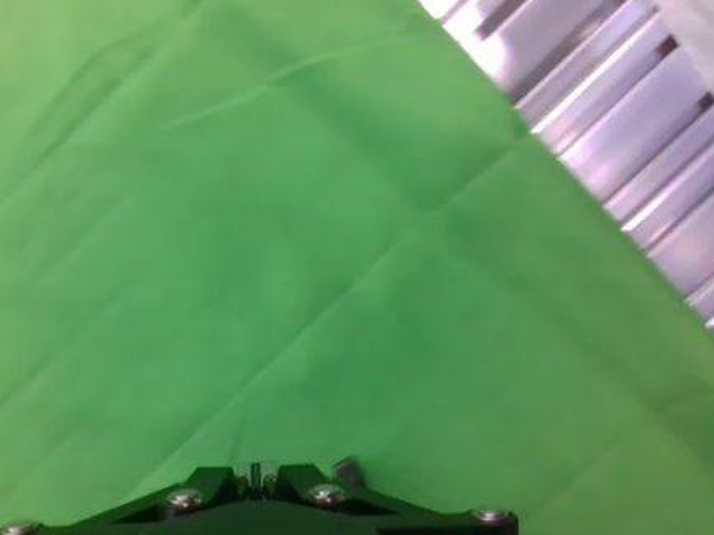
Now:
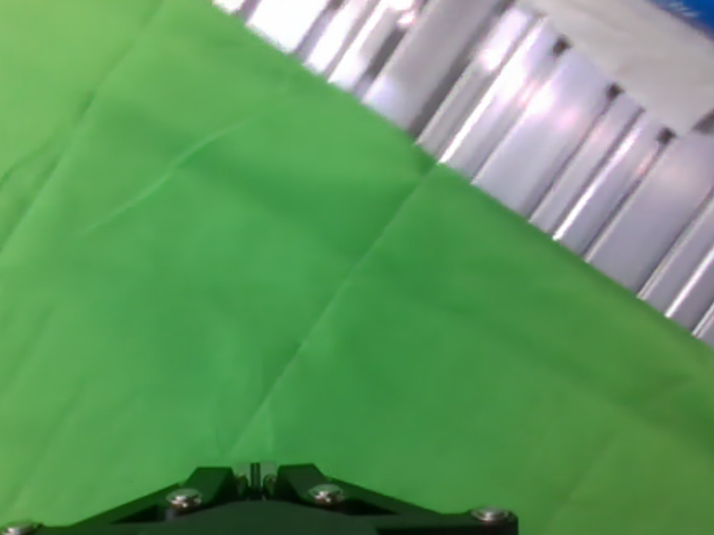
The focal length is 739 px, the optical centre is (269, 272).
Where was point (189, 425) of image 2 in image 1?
[228, 341]
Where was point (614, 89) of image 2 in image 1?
[708, 99]
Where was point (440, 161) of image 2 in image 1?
[534, 131]
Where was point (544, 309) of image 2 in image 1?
[599, 295]
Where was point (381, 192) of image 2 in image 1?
[469, 150]
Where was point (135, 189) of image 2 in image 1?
[226, 95]
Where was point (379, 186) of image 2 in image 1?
[469, 143]
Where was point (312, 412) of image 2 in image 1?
[351, 352]
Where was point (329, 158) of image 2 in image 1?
[425, 105]
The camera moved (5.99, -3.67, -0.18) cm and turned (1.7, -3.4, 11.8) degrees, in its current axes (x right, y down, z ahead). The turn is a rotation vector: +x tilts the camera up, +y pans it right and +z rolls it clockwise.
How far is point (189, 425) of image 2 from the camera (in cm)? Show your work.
Same point in image 1: (228, 341)
Lens distortion: small
Corrected for the turn = (228, 341) rotated by (-1.7, 3.4, -11.8) degrees = (289, 365)
Parallax in x = 289 - 189 = 100 px
Pixels from centre = 289 - 269 = 20 px
Depth = (focal length · move right - pixels from centre · move ahead) / parallax = (739 · 5.99 - 20 · (-0.18)) / 100 = (4426.61 - (-3.6)) / 100 = 4430.21 / 100 = 44.3 cm
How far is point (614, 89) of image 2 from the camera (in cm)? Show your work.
Same point in image 1: (708, 99)
Lens distortion: small
Corrected for the turn = (708, 99) rotated by (-1.7, 3.4, -11.8) degrees = (721, 23)
Parallax in x = 721 - 614 = 107 px
Pixels from centre = 721 - 269 = 452 px
Depth = (focal length · move right - pixels from centre · move ahead) / parallax = (739 · 5.99 - 452 · (-0.18)) / 107 = (4426.61 - (-81.36)) / 107 = 4507.97 / 107 = 42.1 cm
